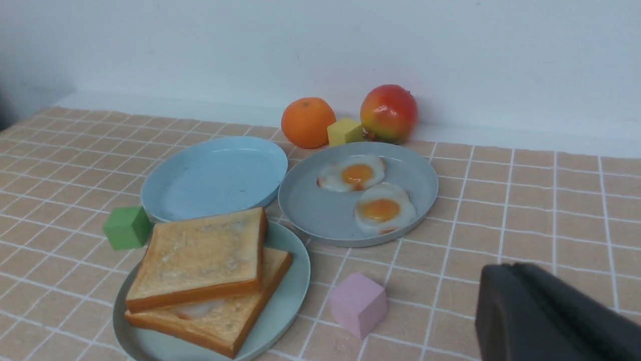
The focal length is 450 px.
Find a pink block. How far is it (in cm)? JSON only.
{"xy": [357, 297], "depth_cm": 37.7}
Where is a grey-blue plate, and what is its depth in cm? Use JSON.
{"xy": [317, 208], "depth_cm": 52.5}
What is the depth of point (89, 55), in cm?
82.5
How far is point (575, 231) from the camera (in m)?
0.45
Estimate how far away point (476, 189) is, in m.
0.52
